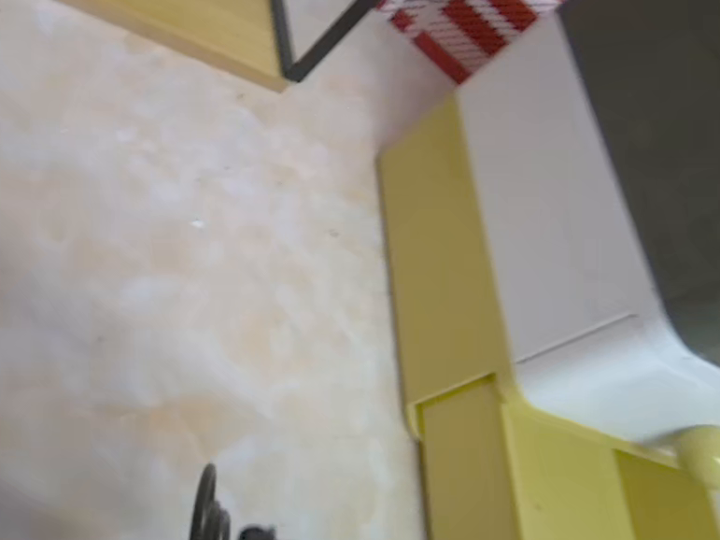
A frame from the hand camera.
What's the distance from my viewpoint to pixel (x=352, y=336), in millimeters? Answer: Pixel (x=352, y=336) is at a depth of 368 millimeters.
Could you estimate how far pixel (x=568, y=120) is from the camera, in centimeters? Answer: The depth of pixel (x=568, y=120) is 34.0 centimeters.
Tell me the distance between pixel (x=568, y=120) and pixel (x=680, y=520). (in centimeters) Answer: In the real scene, pixel (x=568, y=120) and pixel (x=680, y=520) are separated by 25.9 centimeters, point to point.
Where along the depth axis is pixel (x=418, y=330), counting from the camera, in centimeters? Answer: The camera sees pixel (x=418, y=330) at a depth of 37.6 centimeters.
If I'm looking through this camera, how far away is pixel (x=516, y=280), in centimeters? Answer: The camera sees pixel (x=516, y=280) at a depth of 33.6 centimeters.
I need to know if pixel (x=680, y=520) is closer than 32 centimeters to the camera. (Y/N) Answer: N
